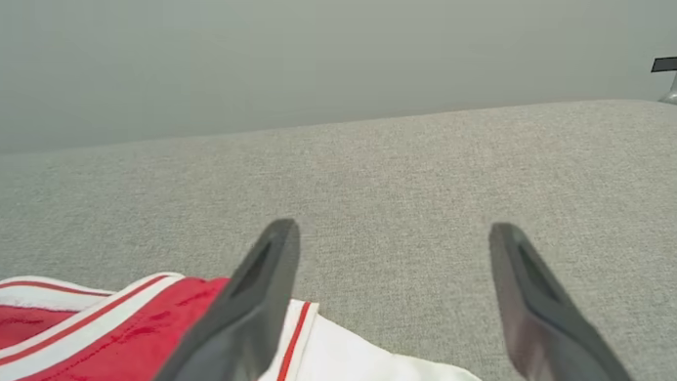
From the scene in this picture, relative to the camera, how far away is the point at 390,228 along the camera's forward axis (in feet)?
0.987

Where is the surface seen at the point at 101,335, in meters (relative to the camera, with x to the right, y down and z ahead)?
(-0.112, 0.069, 0.234)

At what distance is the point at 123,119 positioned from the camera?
690mm

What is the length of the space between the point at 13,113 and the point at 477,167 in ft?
2.171

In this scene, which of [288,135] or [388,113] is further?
[388,113]

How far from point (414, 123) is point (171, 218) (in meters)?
0.216

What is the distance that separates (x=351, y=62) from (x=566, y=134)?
1.044 feet

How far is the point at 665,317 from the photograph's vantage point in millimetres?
230

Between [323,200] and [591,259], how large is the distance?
17.3 cm

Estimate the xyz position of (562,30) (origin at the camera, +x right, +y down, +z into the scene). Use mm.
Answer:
(278, -199, 572)

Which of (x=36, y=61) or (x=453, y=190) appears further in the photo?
(x=36, y=61)

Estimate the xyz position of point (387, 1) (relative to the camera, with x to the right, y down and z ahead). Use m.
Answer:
(0.059, -0.224, 0.563)

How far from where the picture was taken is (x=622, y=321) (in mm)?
231

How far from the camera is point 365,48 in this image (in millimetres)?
602

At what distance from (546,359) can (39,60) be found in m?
0.729

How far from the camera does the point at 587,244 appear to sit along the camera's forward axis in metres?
0.272

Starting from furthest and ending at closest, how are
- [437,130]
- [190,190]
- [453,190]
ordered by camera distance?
[437,130] → [190,190] → [453,190]

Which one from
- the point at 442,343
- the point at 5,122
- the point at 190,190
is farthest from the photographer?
the point at 5,122

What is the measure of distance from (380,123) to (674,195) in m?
0.236

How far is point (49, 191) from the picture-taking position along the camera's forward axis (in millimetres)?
384

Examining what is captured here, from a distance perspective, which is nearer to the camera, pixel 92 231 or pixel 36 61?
pixel 92 231

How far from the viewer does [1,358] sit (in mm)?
230

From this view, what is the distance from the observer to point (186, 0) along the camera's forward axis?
1.894 feet
